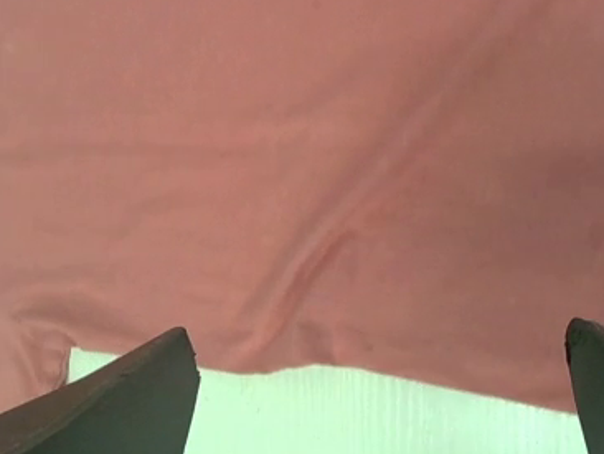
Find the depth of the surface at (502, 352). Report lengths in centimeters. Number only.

29.0

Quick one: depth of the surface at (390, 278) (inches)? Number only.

12.3

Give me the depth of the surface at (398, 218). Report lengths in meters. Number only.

0.310

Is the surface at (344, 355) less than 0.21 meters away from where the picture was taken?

no

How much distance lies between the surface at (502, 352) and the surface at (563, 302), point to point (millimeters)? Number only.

37

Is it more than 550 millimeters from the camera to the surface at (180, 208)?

no

